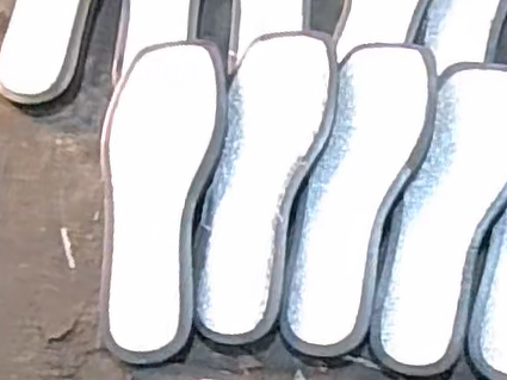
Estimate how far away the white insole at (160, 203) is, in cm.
51.6
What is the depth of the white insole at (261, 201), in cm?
51.9
